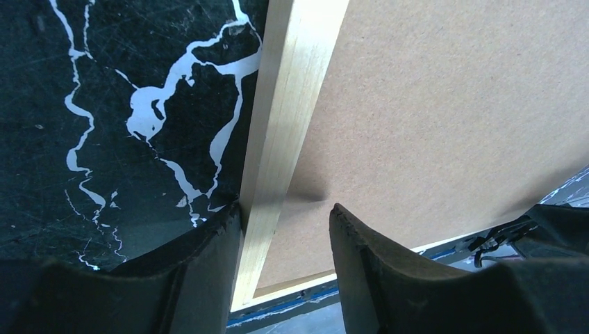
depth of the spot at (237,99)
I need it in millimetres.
about 102 mm
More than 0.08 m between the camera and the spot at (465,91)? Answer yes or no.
yes
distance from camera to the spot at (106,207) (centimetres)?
about 11.7 cm
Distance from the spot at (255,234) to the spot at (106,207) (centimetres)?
about 6.5 cm
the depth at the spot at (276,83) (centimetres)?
about 9.0 cm
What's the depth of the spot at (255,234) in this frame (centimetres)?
about 14.6 cm
